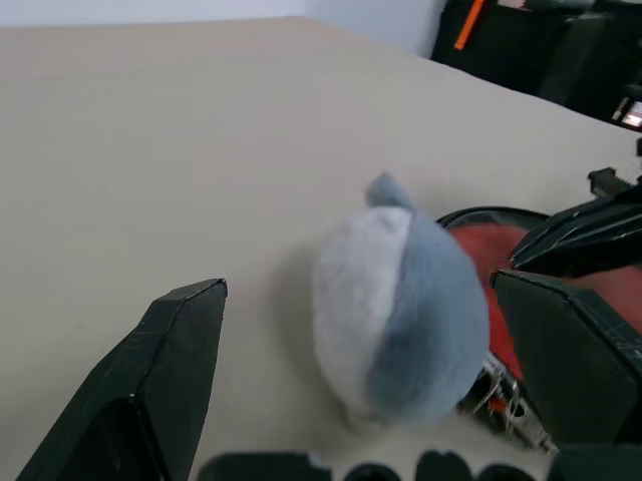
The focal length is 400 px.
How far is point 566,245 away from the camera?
0.165 m

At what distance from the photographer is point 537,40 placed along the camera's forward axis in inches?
34.26

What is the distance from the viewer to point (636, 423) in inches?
2.38

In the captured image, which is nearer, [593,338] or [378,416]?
[593,338]

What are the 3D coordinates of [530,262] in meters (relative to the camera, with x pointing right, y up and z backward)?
(0.090, -0.008, -0.168)

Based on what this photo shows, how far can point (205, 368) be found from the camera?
85 mm

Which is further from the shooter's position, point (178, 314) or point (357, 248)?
point (357, 248)

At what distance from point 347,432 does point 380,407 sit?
0.031m

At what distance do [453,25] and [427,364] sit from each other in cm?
110.6

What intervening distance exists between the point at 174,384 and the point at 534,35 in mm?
1073

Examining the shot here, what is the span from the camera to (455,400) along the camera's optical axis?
0.398ft

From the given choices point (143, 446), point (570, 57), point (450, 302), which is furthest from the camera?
point (570, 57)

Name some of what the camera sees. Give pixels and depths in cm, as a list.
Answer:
- grey-blue plush charm (401, 312): 11.7 cm

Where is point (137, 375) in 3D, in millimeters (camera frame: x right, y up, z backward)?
(-29, -20, -61)

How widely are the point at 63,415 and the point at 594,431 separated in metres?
0.087

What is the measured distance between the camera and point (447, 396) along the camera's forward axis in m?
0.118

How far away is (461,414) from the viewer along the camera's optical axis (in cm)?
15.7

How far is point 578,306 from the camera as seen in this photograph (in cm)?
7.4
